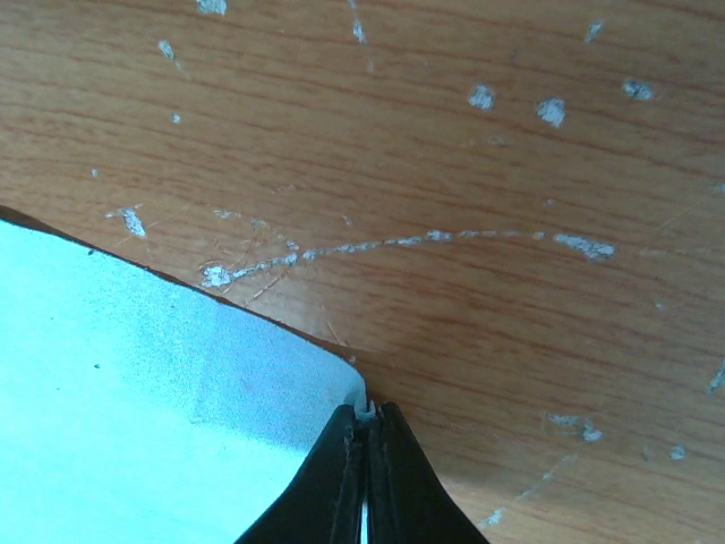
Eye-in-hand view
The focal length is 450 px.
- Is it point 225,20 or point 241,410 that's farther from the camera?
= point 241,410
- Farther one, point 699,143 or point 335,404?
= point 335,404
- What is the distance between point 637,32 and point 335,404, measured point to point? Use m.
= 0.089
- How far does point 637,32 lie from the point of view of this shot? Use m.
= 0.071
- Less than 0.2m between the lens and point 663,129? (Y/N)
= Y
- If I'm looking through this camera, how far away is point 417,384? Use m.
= 0.093
